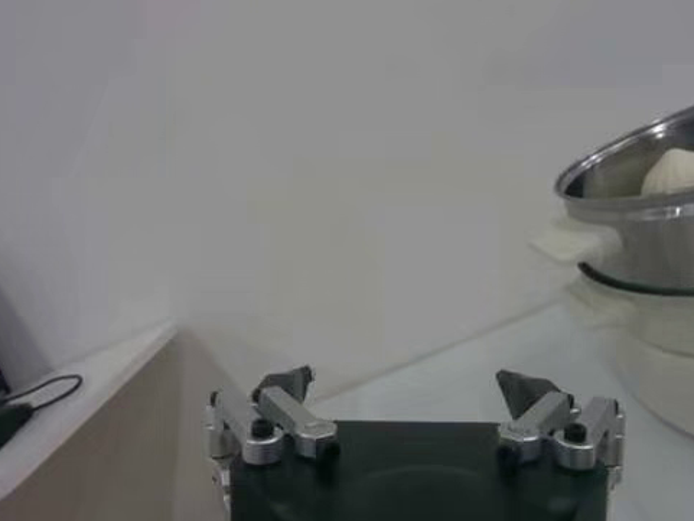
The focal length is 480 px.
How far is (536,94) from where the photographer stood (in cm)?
60.1

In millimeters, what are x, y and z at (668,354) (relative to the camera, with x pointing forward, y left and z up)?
(346, -250, -73)

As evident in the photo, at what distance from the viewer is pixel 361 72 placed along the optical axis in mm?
618

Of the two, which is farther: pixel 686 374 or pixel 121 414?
pixel 121 414

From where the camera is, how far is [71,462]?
2.581 feet

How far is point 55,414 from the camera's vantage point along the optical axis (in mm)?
511

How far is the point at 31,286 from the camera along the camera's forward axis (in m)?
0.736

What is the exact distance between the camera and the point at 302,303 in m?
0.703

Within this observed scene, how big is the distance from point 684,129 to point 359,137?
1.230ft

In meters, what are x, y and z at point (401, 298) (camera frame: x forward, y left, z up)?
(0.687, -0.081, -0.054)

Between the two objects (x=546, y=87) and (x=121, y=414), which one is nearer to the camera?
(x=546, y=87)

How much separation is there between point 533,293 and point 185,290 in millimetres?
507

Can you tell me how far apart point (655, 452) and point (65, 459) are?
83.5 cm

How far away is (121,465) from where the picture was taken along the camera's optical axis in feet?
2.569

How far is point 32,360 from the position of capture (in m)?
0.767

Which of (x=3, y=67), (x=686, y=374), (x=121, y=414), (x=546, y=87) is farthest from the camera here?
(x=121, y=414)

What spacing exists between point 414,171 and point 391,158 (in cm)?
3.6

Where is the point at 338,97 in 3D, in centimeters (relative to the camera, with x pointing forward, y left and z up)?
(62.8, 1.0, 21.5)

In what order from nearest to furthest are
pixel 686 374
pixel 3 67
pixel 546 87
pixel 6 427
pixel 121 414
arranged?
pixel 686 374, pixel 6 427, pixel 546 87, pixel 3 67, pixel 121 414

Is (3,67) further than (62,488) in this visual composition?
No

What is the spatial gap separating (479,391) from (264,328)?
327 mm

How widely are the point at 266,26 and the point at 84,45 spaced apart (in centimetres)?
24.1

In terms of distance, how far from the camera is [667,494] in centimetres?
33.7
